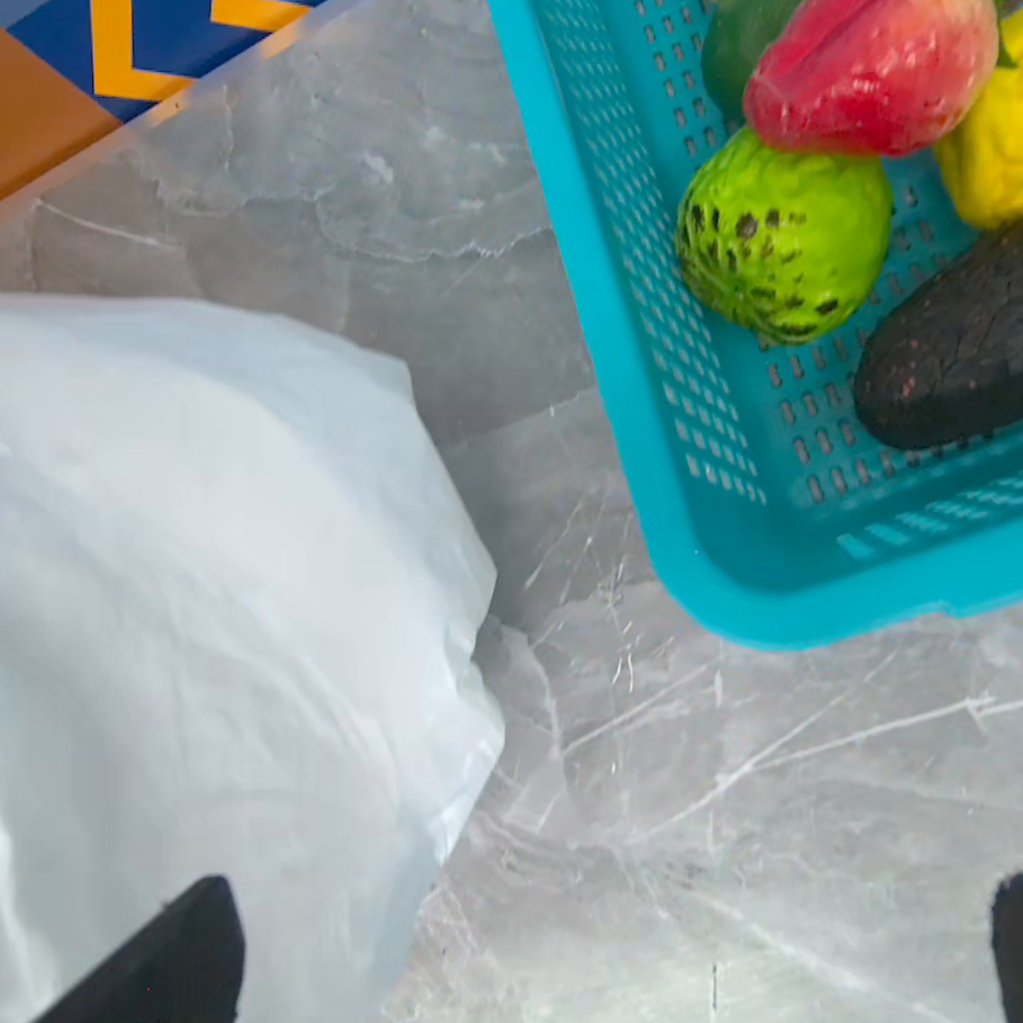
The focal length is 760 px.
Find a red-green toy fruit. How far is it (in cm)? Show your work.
Location: (869, 78)
Edge pixels: (800, 3), (960, 119)
Apparent span = √((960 - 800)² + (119 - 3)²) = 198 px
Actual span ≈ 5.7 cm
Distance = focal length × actual span / apparent span = 760 × 5.7 / 198 = 21.9 cm
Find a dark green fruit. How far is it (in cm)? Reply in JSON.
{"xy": [1012, 326], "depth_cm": 23.2}
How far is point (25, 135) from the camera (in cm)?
45.5
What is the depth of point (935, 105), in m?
0.22
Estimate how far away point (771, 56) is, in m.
0.23
